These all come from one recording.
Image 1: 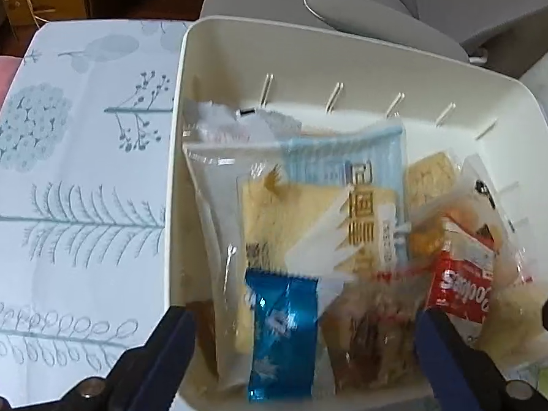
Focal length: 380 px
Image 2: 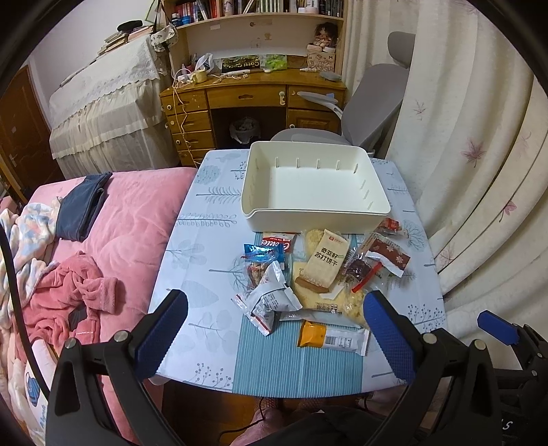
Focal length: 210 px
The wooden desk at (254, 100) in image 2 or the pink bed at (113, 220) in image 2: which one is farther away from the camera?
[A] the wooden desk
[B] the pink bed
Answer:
[A] the wooden desk
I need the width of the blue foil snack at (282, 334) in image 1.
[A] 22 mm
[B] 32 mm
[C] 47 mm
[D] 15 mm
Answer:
[B] 32 mm
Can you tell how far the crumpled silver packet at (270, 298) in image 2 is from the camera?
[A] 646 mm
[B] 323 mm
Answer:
[B] 323 mm
